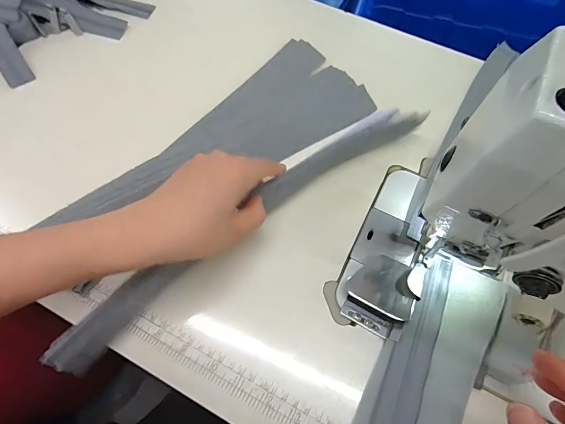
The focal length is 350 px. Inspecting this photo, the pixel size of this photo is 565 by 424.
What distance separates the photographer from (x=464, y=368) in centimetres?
29.4

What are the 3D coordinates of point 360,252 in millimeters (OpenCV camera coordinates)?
(77, 40, 344)

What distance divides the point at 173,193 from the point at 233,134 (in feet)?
0.517

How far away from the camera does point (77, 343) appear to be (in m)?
0.253

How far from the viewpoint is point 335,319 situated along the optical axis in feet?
1.030

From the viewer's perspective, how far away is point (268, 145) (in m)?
0.390

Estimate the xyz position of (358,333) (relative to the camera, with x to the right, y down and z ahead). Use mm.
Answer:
(67, 109, 310)

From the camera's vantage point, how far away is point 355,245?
0.349 metres

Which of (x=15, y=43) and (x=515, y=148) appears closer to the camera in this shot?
(x=515, y=148)

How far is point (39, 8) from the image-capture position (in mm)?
458

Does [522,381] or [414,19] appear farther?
[414,19]

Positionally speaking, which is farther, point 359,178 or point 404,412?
point 359,178

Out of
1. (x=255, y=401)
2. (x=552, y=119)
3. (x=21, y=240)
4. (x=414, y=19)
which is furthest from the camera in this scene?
(x=414, y=19)

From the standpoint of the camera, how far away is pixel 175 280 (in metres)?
0.316

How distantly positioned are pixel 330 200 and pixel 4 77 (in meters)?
0.418

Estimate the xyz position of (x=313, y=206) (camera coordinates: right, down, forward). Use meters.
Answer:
(0.032, -0.006, 0.365)

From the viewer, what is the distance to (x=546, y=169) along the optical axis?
0.528 ft

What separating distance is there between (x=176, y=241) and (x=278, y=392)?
0.499 ft

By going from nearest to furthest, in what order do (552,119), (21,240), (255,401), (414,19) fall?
(552,119), (21,240), (255,401), (414,19)

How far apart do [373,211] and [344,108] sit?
13.9 centimetres

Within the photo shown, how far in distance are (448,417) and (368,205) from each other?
0.650 feet

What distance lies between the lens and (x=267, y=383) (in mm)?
288

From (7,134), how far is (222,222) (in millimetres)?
324
